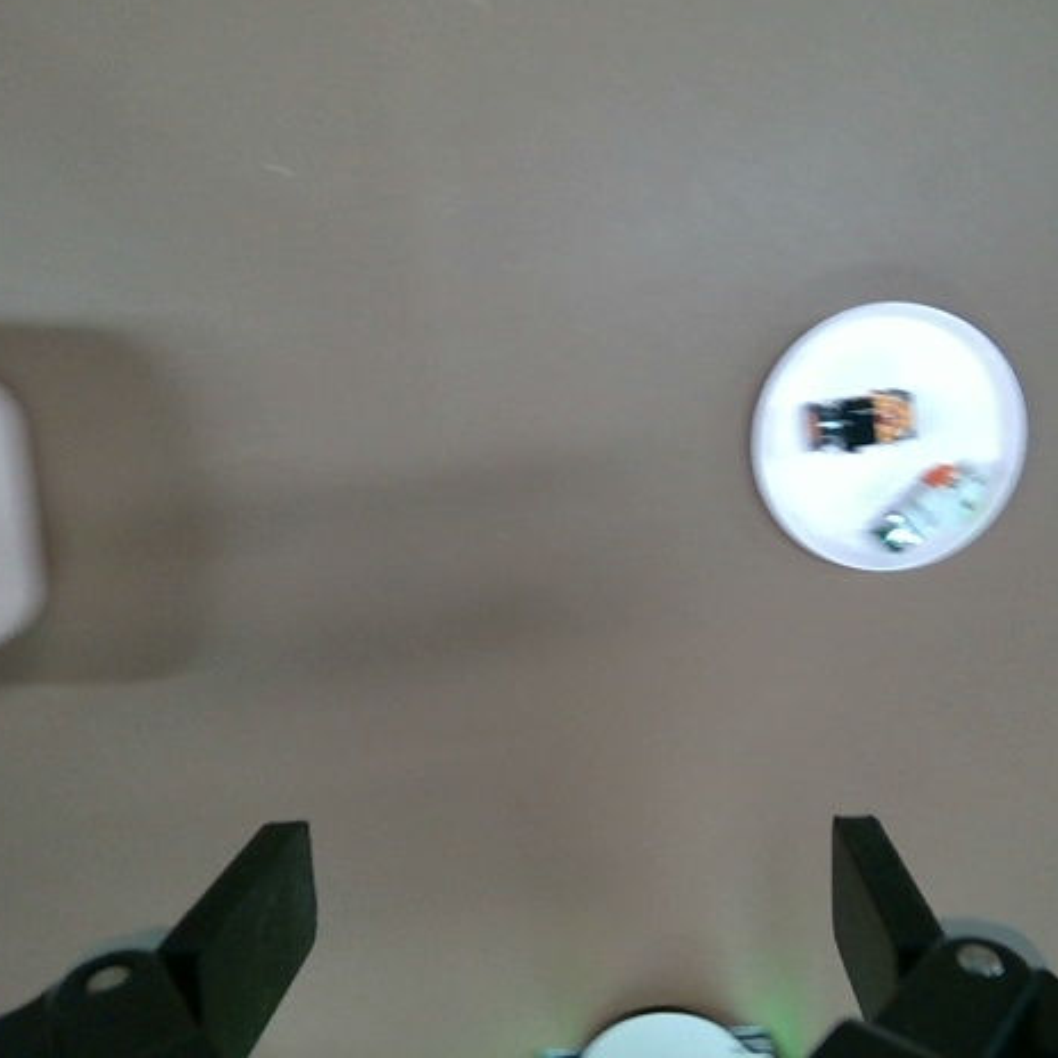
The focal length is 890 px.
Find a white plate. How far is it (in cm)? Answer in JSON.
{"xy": [824, 498], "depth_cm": 62.3}
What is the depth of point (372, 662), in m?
0.65
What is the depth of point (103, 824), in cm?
67.2
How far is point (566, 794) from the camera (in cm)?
67.4
